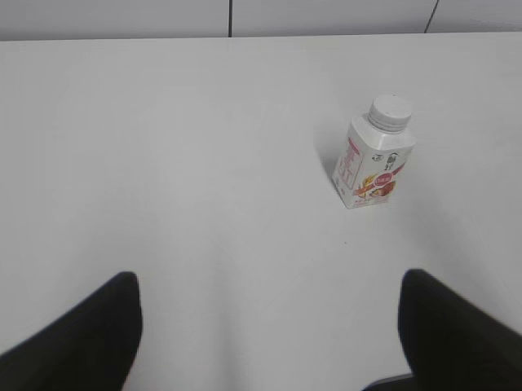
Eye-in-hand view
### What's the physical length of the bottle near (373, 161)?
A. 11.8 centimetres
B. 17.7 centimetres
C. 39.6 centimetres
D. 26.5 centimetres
A. 11.8 centimetres

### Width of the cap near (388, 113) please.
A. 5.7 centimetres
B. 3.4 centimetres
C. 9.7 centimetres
B. 3.4 centimetres

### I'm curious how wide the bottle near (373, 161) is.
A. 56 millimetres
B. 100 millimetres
A. 56 millimetres

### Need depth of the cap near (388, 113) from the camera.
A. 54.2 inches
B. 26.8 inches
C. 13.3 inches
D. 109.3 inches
C. 13.3 inches

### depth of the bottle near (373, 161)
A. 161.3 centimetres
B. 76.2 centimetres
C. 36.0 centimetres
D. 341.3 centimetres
C. 36.0 centimetres

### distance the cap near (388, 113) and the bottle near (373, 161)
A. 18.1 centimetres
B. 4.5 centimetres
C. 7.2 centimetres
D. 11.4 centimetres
B. 4.5 centimetres

